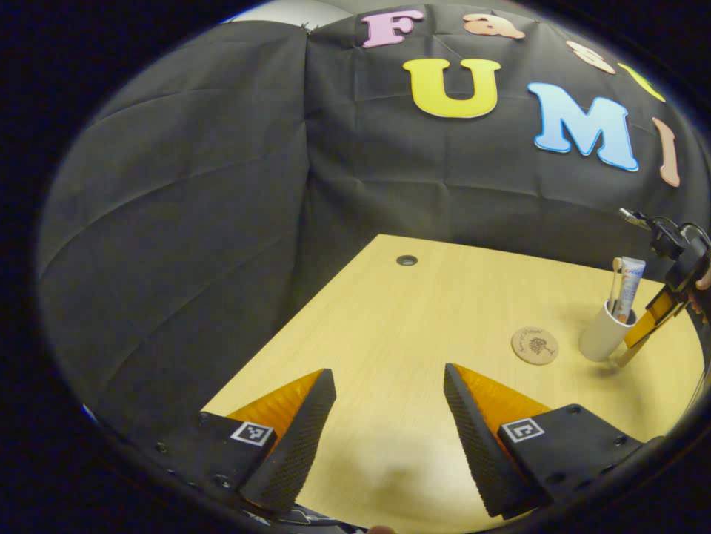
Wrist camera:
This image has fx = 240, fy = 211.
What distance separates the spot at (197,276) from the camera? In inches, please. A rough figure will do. 22 inches.
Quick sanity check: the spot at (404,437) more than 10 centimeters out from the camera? Yes.
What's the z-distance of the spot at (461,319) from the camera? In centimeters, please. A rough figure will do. 42 centimeters.
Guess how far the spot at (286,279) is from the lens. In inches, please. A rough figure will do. 36 inches.
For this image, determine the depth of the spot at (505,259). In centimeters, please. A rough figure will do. 62 centimeters.
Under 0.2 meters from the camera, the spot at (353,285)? No.
